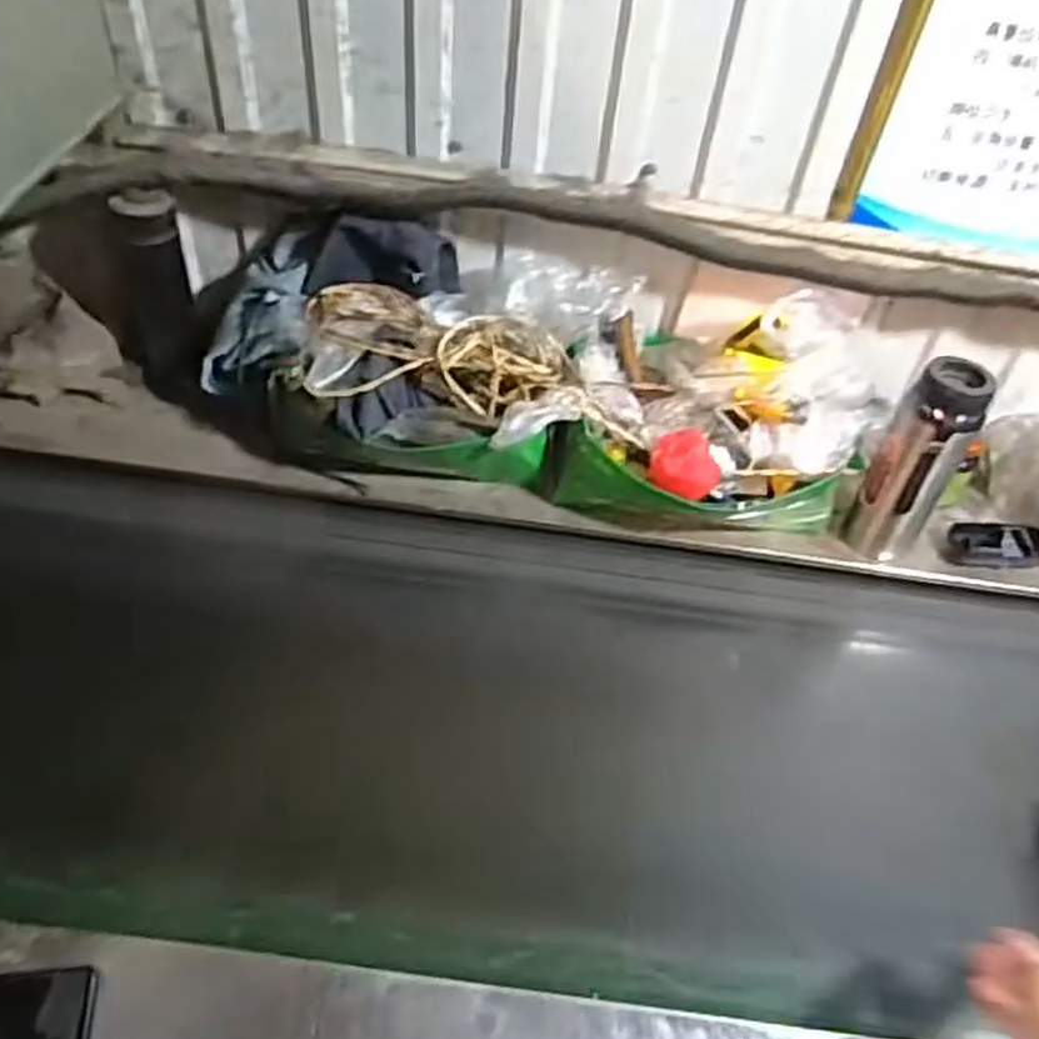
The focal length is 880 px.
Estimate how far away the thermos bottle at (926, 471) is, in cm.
88.9
